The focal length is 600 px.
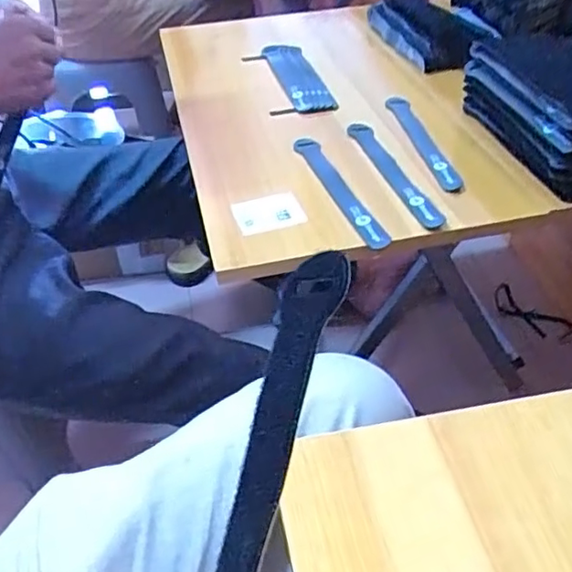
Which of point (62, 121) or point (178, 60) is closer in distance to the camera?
point (178, 60)

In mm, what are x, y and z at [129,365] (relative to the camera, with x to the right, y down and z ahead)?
(-176, 89, 677)

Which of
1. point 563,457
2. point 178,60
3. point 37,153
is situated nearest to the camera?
point 563,457

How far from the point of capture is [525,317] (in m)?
1.17

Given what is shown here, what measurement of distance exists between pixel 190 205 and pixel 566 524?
78.5 cm

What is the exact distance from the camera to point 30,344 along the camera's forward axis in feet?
2.16

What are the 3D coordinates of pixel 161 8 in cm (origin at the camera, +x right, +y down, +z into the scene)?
(-28.4, -63.2, 137.2)

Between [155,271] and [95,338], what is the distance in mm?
631

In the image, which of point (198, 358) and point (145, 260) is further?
point (145, 260)

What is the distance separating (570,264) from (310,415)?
0.88 metres

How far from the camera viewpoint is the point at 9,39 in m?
0.62

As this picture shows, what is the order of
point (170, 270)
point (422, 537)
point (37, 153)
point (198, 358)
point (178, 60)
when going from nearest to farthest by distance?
point (422, 537) → point (198, 358) → point (37, 153) → point (178, 60) → point (170, 270)

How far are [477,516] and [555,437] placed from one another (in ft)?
0.25

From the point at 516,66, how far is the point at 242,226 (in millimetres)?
333

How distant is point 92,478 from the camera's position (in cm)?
39.2

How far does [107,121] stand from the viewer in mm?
1807

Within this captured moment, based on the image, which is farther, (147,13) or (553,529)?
(147,13)

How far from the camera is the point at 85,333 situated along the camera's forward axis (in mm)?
676

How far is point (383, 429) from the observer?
1.209 feet

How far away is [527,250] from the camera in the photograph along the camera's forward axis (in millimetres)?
1143

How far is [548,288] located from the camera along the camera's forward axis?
3.771 feet

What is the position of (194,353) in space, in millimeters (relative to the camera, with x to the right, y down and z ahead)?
(-109, 80, 713)

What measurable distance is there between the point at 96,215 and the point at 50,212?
0.08 m
